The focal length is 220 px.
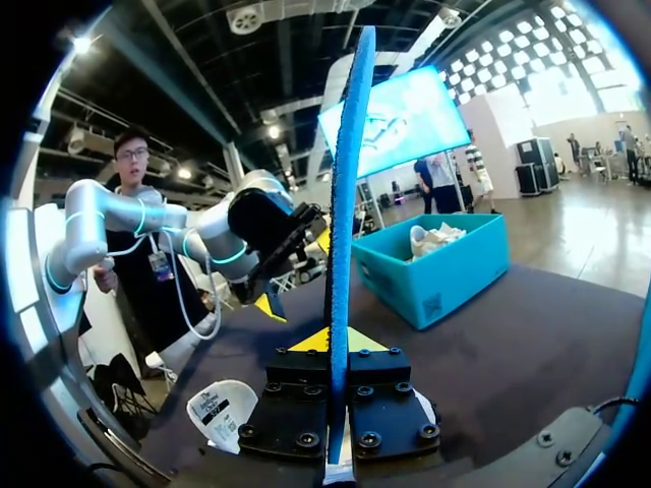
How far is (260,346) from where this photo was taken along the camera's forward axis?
1.662 ft

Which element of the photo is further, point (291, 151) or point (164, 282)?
point (291, 151)

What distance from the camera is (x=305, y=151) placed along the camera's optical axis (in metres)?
6.674

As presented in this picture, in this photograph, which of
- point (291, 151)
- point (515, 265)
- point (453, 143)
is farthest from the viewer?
point (291, 151)

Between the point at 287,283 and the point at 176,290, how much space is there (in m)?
2.121

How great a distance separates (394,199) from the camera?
6.386 meters

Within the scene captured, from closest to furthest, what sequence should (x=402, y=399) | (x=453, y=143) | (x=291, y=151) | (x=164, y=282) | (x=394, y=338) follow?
1. (x=402, y=399)
2. (x=394, y=338)
3. (x=164, y=282)
4. (x=453, y=143)
5. (x=291, y=151)

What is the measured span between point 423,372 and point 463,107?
21.720ft

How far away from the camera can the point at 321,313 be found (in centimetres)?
59.5

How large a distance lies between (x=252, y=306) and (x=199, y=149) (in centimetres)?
609.8

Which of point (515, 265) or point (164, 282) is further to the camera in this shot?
point (164, 282)

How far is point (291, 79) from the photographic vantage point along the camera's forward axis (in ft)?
12.535

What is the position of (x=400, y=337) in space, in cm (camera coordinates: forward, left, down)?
(37.7, -11.6, 16.7)

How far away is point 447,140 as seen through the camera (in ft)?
3.817

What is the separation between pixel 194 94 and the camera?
2.965m

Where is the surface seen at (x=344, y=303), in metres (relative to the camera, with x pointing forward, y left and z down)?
(0.072, -0.002, 0.018)

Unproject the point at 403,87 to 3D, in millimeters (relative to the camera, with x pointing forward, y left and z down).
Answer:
(1133, -443, -1133)

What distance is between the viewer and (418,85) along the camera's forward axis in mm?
1076

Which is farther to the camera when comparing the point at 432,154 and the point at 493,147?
the point at 493,147

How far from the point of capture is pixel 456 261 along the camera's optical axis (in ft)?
1.191

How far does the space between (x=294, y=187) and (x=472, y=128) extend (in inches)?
231.91

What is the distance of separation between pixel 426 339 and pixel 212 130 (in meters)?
5.997

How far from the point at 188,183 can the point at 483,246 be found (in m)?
7.423
